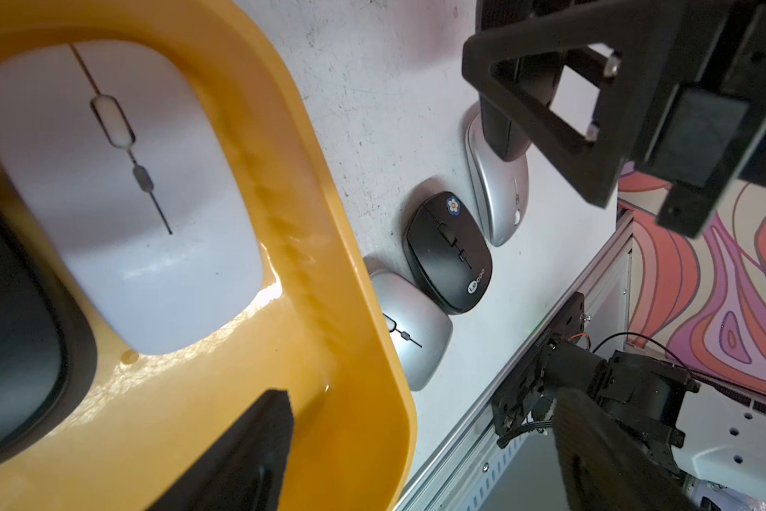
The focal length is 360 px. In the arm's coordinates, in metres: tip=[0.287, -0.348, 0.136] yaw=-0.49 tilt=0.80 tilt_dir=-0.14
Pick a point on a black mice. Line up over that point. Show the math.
Black mice: pixel (444, 245)
Spot straight below the gripper: (265, 288)
Offset right in the picture ≈ 0.118 m
Offset up in the picture ≈ -0.006 m, after correcting for the viewing angle (in raw pixels, the point is above the landing spot)
Picture right, in the arm's axes = (cos(yaw), sin(yaw)) = (cos(-0.49), sin(-0.49)) = (0.882, -0.471)
Picture up, in the arm's axes = (-sin(yaw), cos(yaw)) = (0.471, 0.882)
Move = offset right * picture right + offset up * picture up = 0.118 * (0.882, -0.471) + (-0.006) * (0.471, 0.882) = (0.101, -0.061) m
Goal = tip + move = (0.287, -0.348) + (0.101, -0.061) = (0.388, -0.409) m
Length of the move = sqrt(0.101^2 + (-0.061)^2) = 0.118 m
Lined up already (within 0.02 m)? 0.118 >= 0.02, so no
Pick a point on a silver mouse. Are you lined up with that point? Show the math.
Silver mouse: pixel (499, 178)
Spot straight below the gripper: (265, 288)
Offset right in the picture ≈ 0.178 m
Offset up in the picture ≈ 0.030 m
Picture right, in the arm's axes = (cos(yaw), sin(yaw)) = (cos(-0.49), sin(-0.49)) = (0.882, -0.471)
Picture up, in the arm's axes = (-sin(yaw), cos(yaw)) = (0.471, 0.882)
Move = offset right * picture right + offset up * picture up = 0.178 * (0.882, -0.471) + 0.030 * (0.471, 0.882) = (0.171, -0.057) m
Goal = tip + move = (0.287, -0.348) + (0.171, -0.057) = (0.458, -0.405) m
Length of the move = sqrt(0.171^2 + (-0.057)^2) = 0.180 m
Lined up (within 0.02 m)? 0.180 >= 0.02, so no
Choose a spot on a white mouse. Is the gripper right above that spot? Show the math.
White mouse: pixel (93, 117)
Spot straight below the gripper: (265, 288)
Offset right in the picture ≈ -0.049 m
Offset up in the picture ≈ 0.071 m
Picture right, in the arm's axes = (cos(yaw), sin(yaw)) = (cos(-0.49), sin(-0.49)) = (0.882, -0.471)
Picture up, in the arm's axes = (-sin(yaw), cos(yaw)) = (0.471, 0.882)
Move = offset right * picture right + offset up * picture up = -0.049 * (0.882, -0.471) + 0.071 * (0.471, 0.882) = (-0.010, 0.086) m
Goal = tip + move = (0.287, -0.348) + (-0.010, 0.086) = (0.277, -0.262) m
Length of the move = sqrt((-0.010)^2 + 0.086^2) = 0.087 m
Lined up (within 0.02 m)? 0.087 >= 0.02, so no
